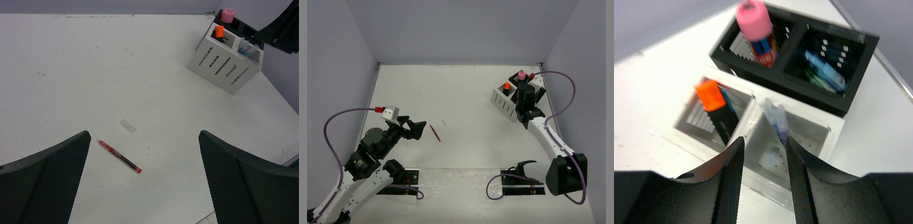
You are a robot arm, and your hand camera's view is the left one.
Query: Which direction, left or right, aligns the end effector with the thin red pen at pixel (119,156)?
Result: left
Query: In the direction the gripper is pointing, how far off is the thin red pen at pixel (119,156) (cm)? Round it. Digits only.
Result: 12
